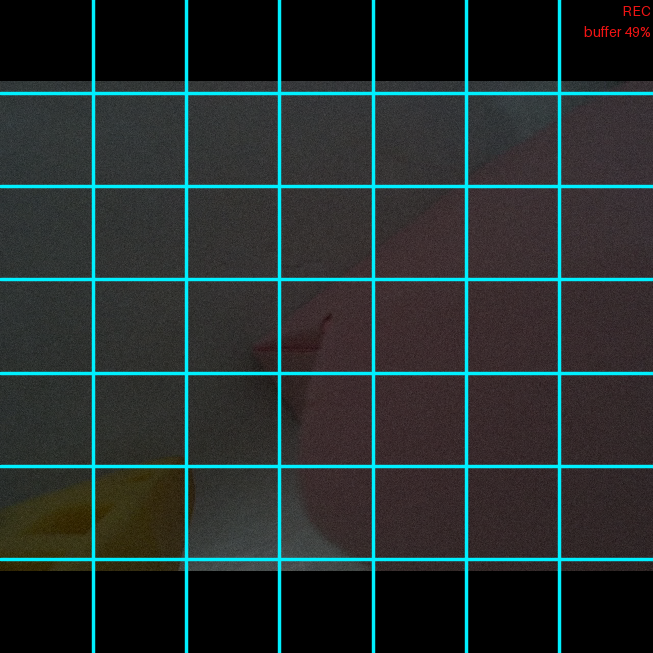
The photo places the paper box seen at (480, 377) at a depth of 6.4cm.
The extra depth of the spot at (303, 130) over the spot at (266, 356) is 2.2cm.
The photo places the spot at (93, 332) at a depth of 9.5cm.
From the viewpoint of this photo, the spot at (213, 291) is 11.2cm away.
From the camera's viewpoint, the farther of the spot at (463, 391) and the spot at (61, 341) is the spot at (61, 341).
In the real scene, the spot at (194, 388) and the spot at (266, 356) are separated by 2.1cm, point to point.
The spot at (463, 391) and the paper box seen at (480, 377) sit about 0.4cm from each other.
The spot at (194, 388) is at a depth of 10.7cm.
